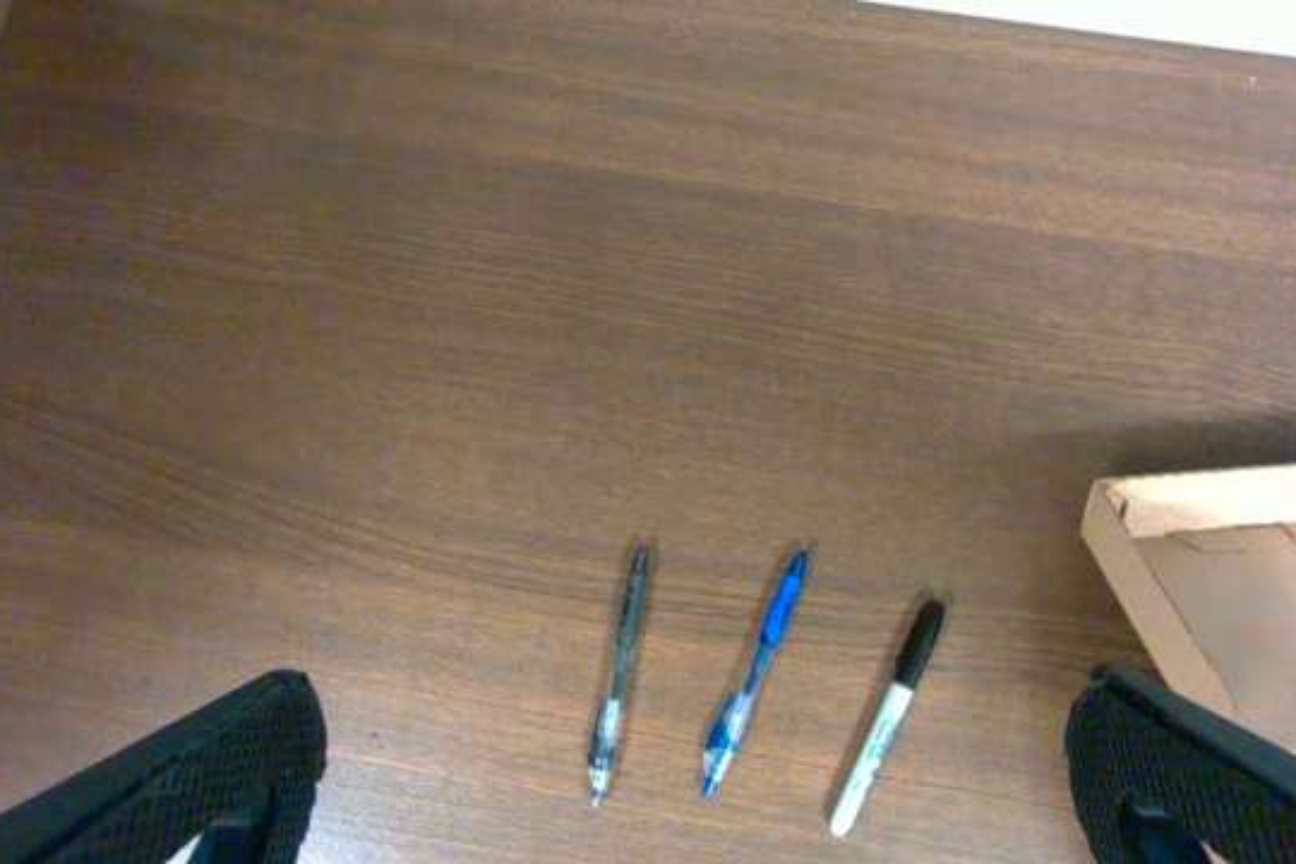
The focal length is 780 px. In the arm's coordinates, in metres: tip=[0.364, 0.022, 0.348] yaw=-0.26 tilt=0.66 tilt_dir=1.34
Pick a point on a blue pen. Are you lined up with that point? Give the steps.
Blue pen: at (728, 733)
Going straight down, the gripper lands at: (714, 619)
Gap right in the picture ≈ 0.009 m
Gap up in the picture ≈ -0.062 m
Picture right, in the arm's axes = (cos(yaw), sin(yaw)) = (cos(-0.26), sin(-0.26)) = (0.966, -0.257)
Picture up, in the arm's axes = (-sin(yaw), cos(yaw)) = (0.257, 0.966)
Move = gap right * picture right + gap up * picture up = 0.009 * (0.966, -0.257) + (-0.062) * (0.257, 0.966) = (-0.007, -0.062) m
Goal = tip + move = (0.364, 0.022) + (-0.007, -0.062) = (0.357, -0.040) m
Distance to move = sqrt((-0.007)^2 + (-0.062)^2) = 0.062 m
Lined up (within 0.02 m)? 0.062 >= 0.02, so no
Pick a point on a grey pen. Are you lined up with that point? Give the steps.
Grey pen: at (610, 718)
Going straight down, the gripper lands at: (714, 619)
Gap right in the picture ≈ -0.057 m
Gap up in the picture ≈ -0.055 m
Picture right, in the arm's axes = (cos(yaw), sin(yaw)) = (cos(-0.26), sin(-0.26)) = (0.966, -0.257)
Picture up, in the arm's axes = (-sin(yaw), cos(yaw)) = (0.257, 0.966)
Move = gap right * picture right + gap up * picture up = -0.057 * (0.966, -0.257) + (-0.055) * (0.257, 0.966) = (-0.069, -0.038) m
Goal = tip + move = (0.364, 0.022) + (-0.069, -0.038) = (0.295, -0.016) m
Distance to move = sqrt((-0.069)^2 + (-0.038)^2) = 0.079 m
Lined up (within 0.02 m)? 0.079 >= 0.02, so no
